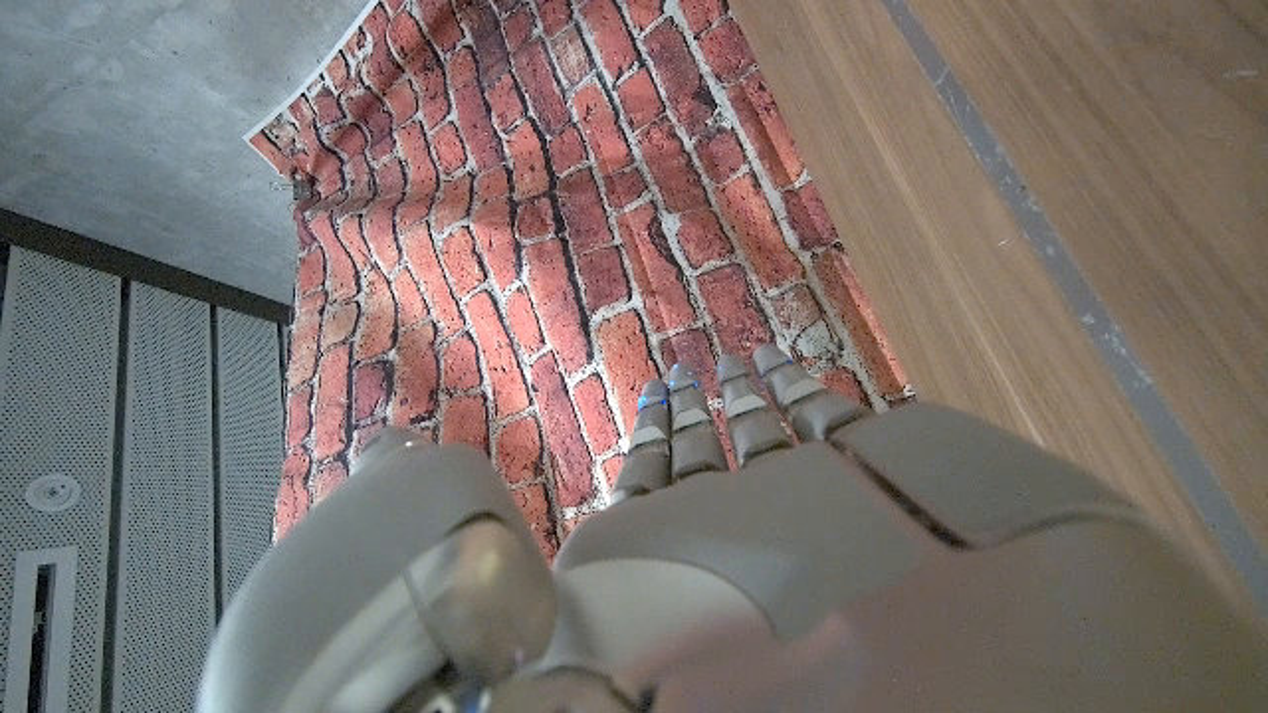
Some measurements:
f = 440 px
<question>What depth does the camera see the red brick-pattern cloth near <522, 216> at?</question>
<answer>65.2cm.</answer>
